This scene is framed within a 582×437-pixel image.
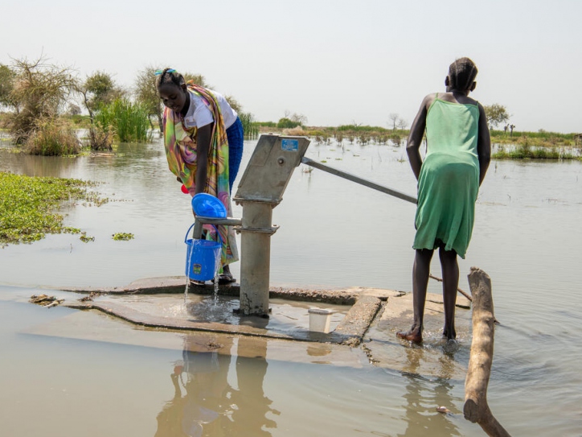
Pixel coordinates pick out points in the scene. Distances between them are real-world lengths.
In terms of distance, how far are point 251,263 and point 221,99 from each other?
128 centimetres

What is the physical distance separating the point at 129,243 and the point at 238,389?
3.92 meters

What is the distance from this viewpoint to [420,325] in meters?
3.76

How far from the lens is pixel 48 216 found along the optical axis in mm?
7440

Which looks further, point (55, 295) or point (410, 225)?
point (410, 225)

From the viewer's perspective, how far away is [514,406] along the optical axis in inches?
124

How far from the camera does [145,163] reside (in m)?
17.1

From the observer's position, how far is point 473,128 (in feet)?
12.0

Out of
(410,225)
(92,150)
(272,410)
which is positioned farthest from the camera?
(92,150)

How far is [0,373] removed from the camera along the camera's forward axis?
313 cm

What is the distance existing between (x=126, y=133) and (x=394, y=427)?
25803 mm

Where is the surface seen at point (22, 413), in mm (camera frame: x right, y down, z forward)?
(-1133, 822, 2754)

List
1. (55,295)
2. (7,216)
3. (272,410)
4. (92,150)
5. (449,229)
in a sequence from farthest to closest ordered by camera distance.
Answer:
(92,150)
(7,216)
(55,295)
(449,229)
(272,410)

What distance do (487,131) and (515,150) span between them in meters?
27.2

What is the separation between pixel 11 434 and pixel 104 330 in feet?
3.95

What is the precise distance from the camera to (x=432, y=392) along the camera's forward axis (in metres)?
3.23

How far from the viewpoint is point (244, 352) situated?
356 cm

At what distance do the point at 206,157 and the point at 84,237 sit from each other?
9.28 ft

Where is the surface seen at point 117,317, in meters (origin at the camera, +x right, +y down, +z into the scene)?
(-1.06, 0.60, 4.00)

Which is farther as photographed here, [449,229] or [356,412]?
[449,229]

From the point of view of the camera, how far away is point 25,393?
9.61ft

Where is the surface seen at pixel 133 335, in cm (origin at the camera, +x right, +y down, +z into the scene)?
(-90, 67, 371)

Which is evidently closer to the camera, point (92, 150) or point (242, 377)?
point (242, 377)
